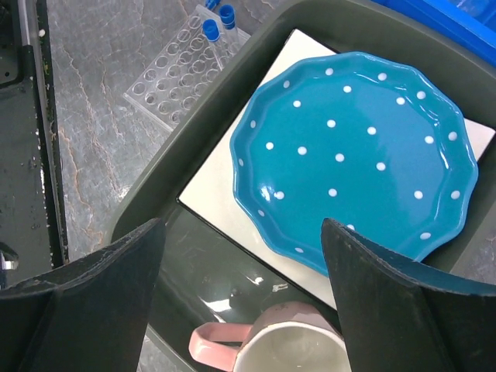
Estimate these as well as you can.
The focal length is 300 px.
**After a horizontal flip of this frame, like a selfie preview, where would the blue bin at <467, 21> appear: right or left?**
left

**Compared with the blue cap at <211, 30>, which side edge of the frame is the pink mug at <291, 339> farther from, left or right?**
left

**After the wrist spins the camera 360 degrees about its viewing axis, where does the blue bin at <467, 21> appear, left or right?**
right

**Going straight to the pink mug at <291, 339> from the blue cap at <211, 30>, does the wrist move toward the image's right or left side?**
right

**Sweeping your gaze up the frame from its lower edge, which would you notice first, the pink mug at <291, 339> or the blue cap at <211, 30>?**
the pink mug

